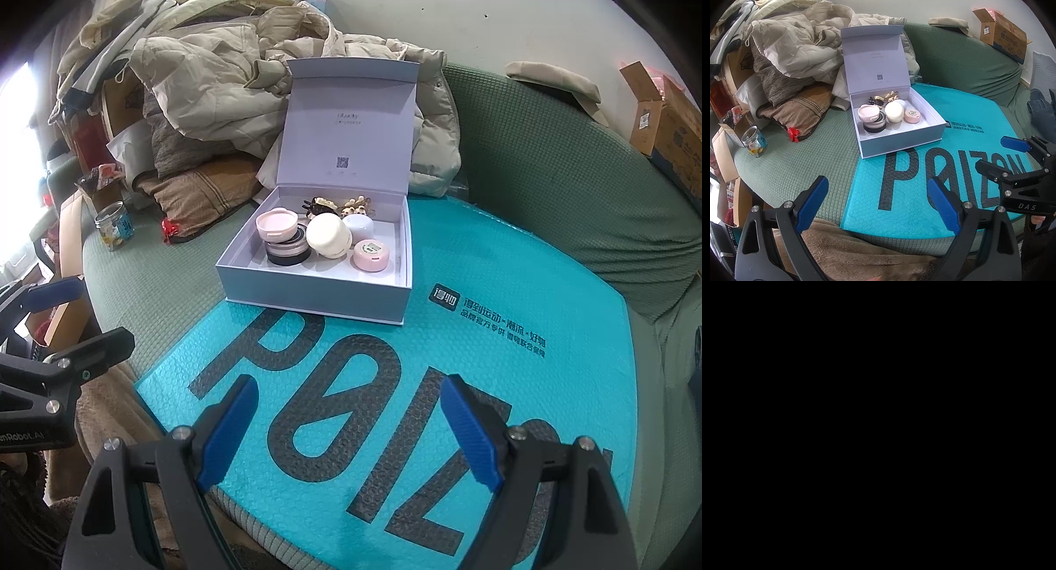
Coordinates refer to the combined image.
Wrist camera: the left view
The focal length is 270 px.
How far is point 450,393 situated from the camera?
0.342ft

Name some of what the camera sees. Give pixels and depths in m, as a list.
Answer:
- pale blue jar [359,224]: 0.368 m
- pale lilac gift box [307,296]: 0.289 m
- pink-lidded jar [277,222]: 0.338 m
- small pink jar [371,254]: 0.342 m
- cream round jar [328,237]: 0.323 m
- teal bubble mailer [395,395]: 0.251 m

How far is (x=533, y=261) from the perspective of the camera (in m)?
0.401

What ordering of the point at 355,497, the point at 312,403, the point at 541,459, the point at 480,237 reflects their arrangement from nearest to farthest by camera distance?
1. the point at 541,459
2. the point at 355,497
3. the point at 312,403
4. the point at 480,237

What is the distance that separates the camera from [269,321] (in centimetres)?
30.0

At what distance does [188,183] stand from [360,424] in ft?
1.588

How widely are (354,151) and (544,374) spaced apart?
425 millimetres

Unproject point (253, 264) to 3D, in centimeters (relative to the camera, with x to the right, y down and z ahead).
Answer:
(-13.1, -5.4, 35.6)

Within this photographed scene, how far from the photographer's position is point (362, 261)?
0.344 meters

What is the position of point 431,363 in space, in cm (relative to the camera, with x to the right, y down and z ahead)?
(8.8, 6.4, 27.4)

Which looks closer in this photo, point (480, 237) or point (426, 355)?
point (426, 355)

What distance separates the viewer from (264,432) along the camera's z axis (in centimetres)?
21.8

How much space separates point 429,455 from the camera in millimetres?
211

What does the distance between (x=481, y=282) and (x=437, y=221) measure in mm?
155

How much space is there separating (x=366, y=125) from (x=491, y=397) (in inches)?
16.88

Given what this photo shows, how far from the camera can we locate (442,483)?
0.192m

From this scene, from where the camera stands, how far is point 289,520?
0.166 meters

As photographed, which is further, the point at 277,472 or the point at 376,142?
the point at 376,142
